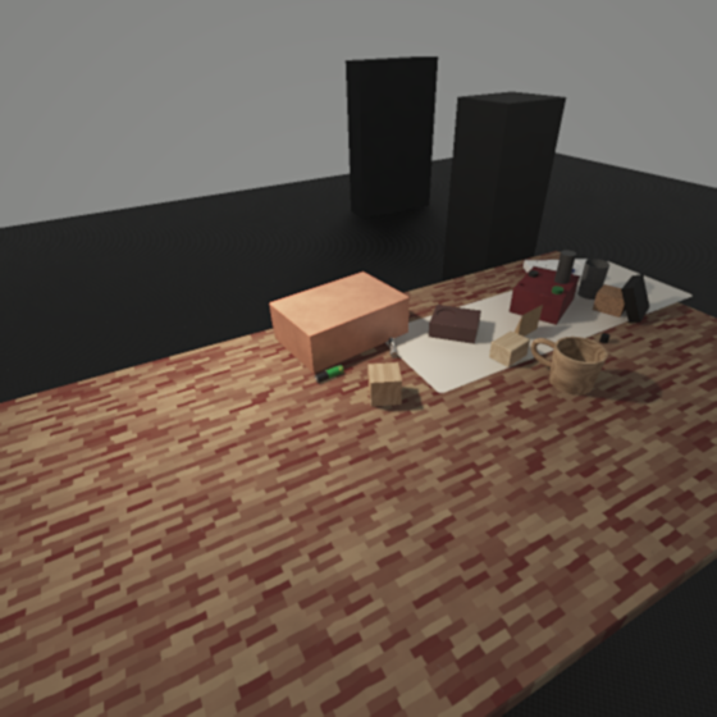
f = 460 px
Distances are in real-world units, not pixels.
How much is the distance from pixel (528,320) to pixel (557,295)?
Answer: 3.7 inches
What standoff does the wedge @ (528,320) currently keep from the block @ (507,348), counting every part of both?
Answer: 1.1 inches
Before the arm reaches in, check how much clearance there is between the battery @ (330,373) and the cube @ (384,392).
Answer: 2.2 inches
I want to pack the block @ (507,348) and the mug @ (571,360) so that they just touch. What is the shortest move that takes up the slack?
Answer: 0.5 inches
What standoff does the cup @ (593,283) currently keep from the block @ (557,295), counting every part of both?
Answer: 0.8 inches
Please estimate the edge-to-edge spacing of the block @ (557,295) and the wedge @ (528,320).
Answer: 1.2 inches
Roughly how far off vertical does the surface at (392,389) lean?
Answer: 0 degrees
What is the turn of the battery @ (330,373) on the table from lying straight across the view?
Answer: 33 degrees
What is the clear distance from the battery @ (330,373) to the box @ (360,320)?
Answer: 0.7 inches
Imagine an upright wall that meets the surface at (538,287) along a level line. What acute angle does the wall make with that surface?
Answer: 88 degrees
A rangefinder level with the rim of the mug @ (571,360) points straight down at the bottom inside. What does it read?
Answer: 2.3 inches
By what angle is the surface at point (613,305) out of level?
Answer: 89 degrees
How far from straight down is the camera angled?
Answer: 55 degrees
